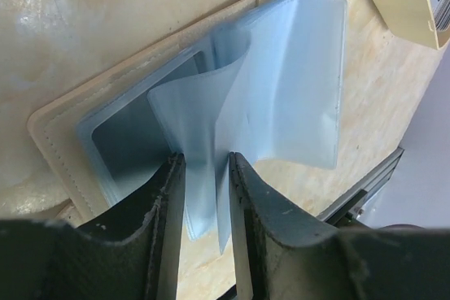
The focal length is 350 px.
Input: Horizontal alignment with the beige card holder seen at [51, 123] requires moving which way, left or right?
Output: Going by the photo, left.
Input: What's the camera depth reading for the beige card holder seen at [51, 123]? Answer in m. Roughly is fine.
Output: Somewhere near 0.11m.
